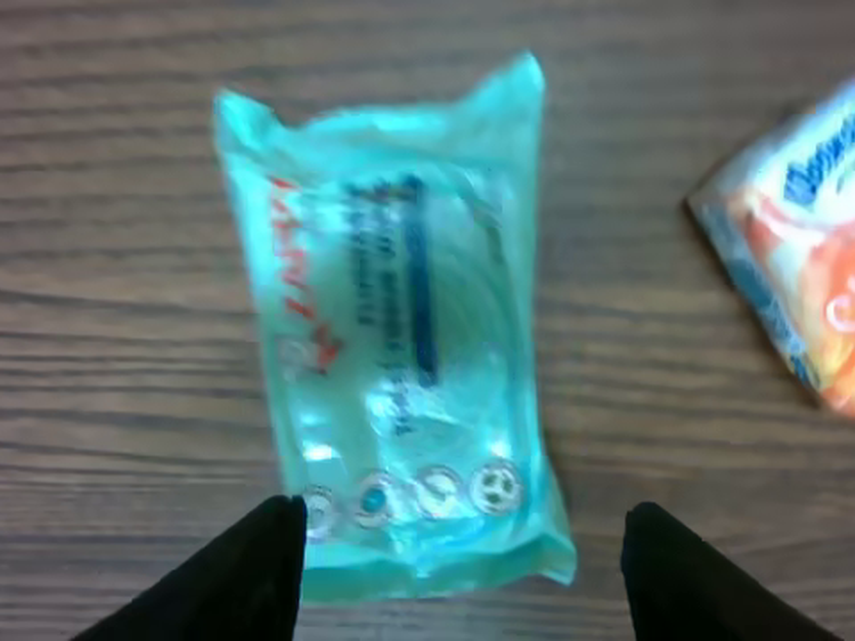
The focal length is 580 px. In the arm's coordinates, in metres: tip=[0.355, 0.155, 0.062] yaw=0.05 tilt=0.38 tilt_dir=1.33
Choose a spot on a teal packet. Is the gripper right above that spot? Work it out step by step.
Teal packet: at (403, 321)
Where the gripper would land: (447, 450)
Gap right in the image ≈ -0.010 m
Gap up in the image ≈ 0.032 m
Image right, in the arm's axes = (cos(yaw), sin(yaw)) = (cos(0.05), sin(0.05)) = (0.999, 0.050)
Image up, in the arm's axes = (-sin(yaw), cos(yaw)) = (-0.050, 0.999)
Move = gap right × image right + gap up × image up = -0.010 × (0.999, 0.050) + 0.032 × (-0.050, 0.999) = (-0.012, 0.031) m
Target = tip + move = (0.355, 0.155) + (-0.012, 0.031) = (0.343, 0.186) m
Length of the move = √((-0.012)² + 0.031²) = 0.033 m
Lined up (within 0.02 m)? 0.033 ≥ 0.02, so no
